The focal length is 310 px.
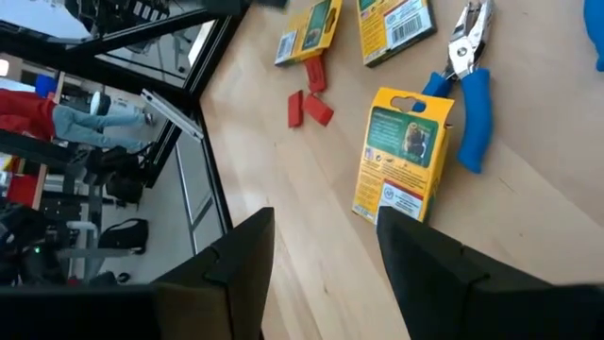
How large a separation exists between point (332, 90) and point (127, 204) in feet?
13.368

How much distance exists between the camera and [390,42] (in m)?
0.292

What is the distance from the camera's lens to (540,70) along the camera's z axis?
8.09 inches

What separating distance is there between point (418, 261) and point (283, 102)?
1.216 ft

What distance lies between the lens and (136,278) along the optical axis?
3361 mm

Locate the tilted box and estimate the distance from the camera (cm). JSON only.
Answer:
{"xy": [404, 150], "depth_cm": 23.4}

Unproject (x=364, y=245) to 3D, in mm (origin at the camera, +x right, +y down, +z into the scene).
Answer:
(60, 72, 284)

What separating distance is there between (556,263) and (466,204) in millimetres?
61

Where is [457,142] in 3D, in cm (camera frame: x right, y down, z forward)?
(12.2, -2.0, 23.7)

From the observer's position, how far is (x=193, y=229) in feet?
8.112

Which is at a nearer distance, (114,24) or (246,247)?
(246,247)

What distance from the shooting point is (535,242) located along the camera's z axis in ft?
0.624

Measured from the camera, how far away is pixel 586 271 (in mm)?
171

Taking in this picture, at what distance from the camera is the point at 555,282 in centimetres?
18.0

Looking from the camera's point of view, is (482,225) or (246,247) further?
(482,225)

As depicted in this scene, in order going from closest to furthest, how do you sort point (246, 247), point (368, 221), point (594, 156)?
point (246, 247)
point (594, 156)
point (368, 221)

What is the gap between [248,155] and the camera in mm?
470

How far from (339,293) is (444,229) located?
121 mm
